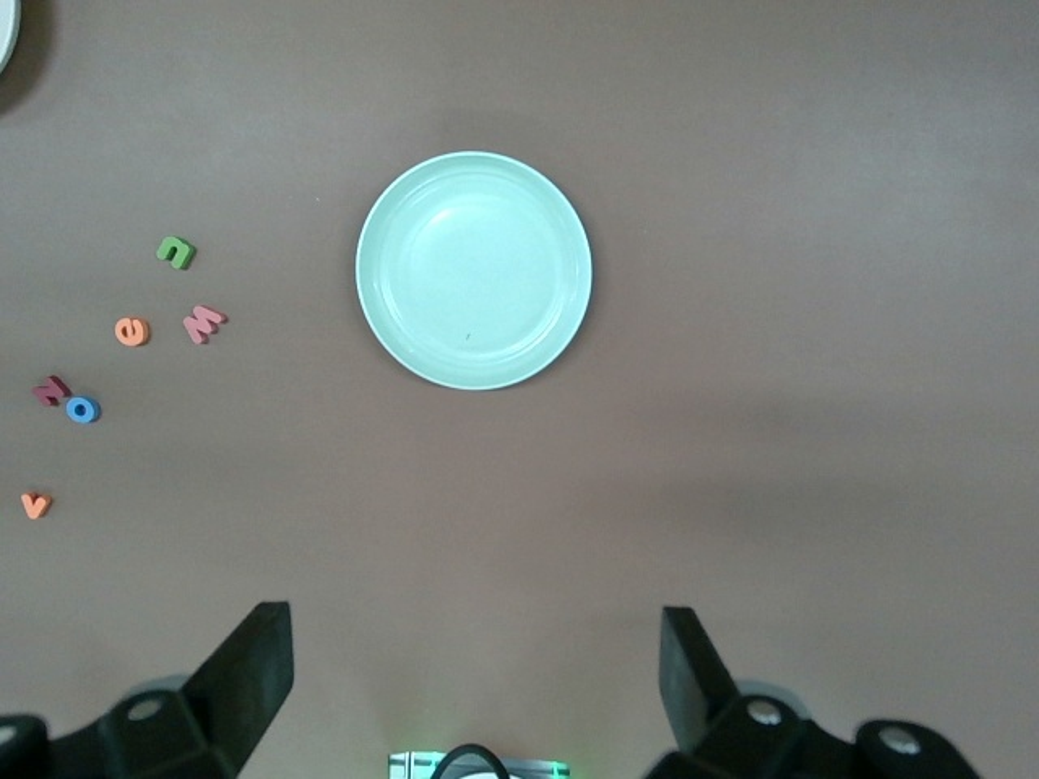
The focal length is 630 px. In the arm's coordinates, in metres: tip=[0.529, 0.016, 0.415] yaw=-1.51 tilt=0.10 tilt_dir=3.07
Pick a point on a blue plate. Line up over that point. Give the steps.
Blue plate: pixel (474, 255)
Spot straight below the gripper: (512, 363)
Gap right in the image ≈ -0.030 m
Gap up in the image ≈ 0.094 m
Image right, in the arm's axes = (cos(yaw), sin(yaw)) = (cos(-1.51), sin(-1.51)) = (0.061, -0.998)
Image up, in the arm's axes = (-sin(yaw), cos(yaw)) = (0.998, 0.061)
Move = gap right × image right + gap up × image up = -0.030 × (0.061, -0.998) + 0.094 × (0.998, 0.061) = (0.092, 0.036) m
Target = tip + move = (0.529, 0.016) + (0.092, 0.036) = (0.621, 0.052) m
Length of the move = √(0.092² + 0.036²) = 0.099 m
Lined up before the move (within 0.02 m)? 0.099 ≥ 0.02, so no
